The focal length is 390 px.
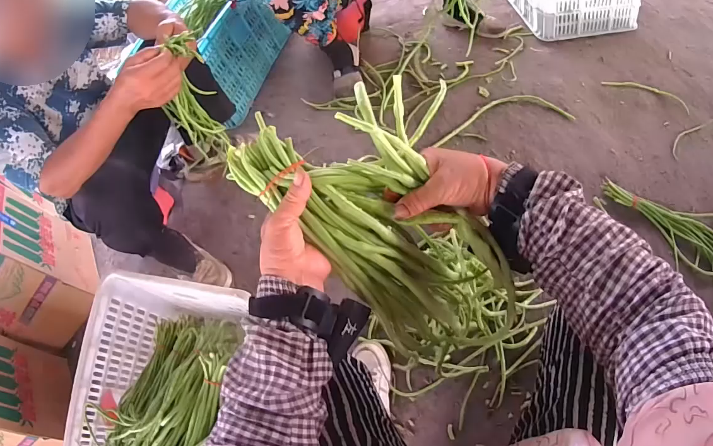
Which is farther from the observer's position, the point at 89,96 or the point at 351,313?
the point at 89,96

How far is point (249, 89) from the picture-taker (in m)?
1.197

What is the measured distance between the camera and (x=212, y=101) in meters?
0.860

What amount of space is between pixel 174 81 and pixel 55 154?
275 mm

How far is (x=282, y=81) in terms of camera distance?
119.7 centimetres

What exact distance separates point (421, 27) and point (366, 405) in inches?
44.49

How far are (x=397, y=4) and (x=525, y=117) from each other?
68.1 centimetres

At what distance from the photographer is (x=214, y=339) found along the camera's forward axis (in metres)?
0.625

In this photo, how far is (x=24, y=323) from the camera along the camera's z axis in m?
0.856

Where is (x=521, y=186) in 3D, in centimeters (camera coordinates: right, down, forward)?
(14.9, -3.2, 32.5)

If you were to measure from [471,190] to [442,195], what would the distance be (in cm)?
2.7

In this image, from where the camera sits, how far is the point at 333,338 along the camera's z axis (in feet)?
1.173

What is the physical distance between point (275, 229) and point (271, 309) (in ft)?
0.234

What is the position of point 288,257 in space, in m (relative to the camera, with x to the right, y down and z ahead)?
(-0.060, 0.031, 0.342)

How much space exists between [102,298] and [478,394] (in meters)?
0.755

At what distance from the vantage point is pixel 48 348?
934 millimetres

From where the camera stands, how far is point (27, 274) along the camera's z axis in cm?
81.1

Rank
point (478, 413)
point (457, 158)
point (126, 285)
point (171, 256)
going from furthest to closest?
point (171, 256), point (126, 285), point (478, 413), point (457, 158)

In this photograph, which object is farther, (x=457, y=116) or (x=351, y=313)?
(x=457, y=116)

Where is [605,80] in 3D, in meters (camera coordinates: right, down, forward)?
(0.691, -0.386, 0.857)

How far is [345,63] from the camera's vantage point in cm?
108.9

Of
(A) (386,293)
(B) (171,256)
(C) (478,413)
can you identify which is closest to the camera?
(A) (386,293)

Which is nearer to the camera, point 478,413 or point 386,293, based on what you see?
point 386,293
